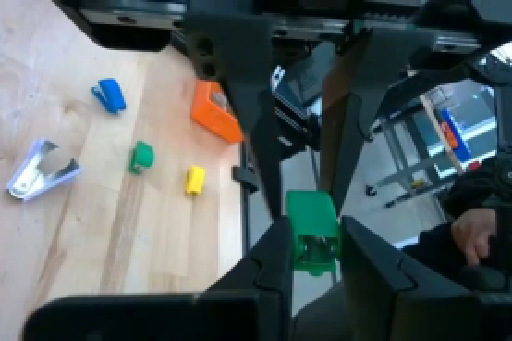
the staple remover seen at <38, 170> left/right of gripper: left
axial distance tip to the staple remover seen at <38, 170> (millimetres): 157
